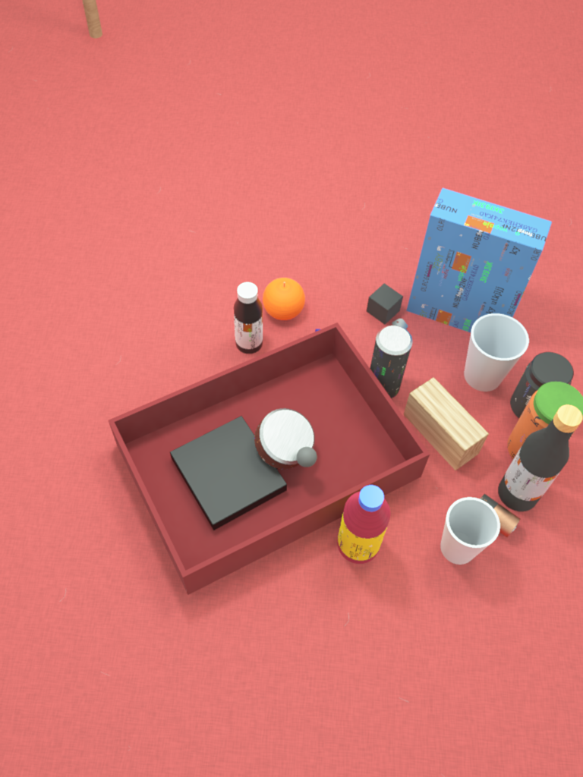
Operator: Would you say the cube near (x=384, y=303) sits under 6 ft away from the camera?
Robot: yes
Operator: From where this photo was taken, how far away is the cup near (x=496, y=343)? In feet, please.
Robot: 4.0
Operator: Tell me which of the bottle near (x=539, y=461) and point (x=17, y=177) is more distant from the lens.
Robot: point (x=17, y=177)
